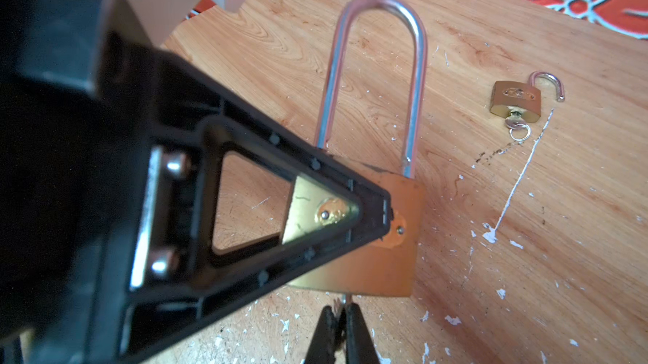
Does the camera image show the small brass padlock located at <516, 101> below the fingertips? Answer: No.
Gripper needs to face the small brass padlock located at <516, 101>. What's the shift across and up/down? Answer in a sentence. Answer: Adjust 19.6 centimetres right and 3.6 centimetres up.
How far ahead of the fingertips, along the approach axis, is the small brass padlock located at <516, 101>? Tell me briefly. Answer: 21.1 centimetres or so.
